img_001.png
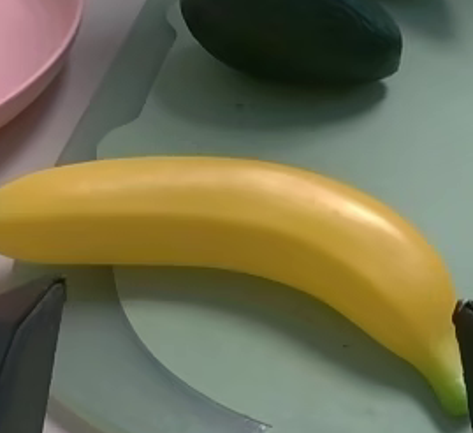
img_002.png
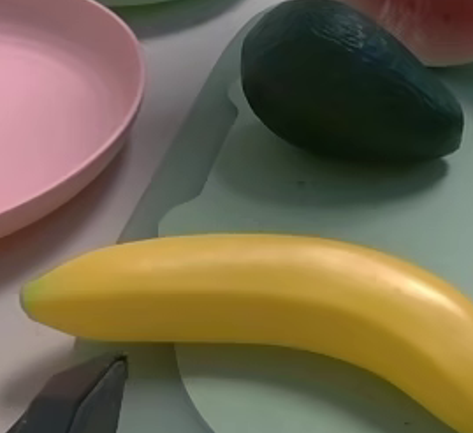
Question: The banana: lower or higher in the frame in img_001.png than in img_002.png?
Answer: higher

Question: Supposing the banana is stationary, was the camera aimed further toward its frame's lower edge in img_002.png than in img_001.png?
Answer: no

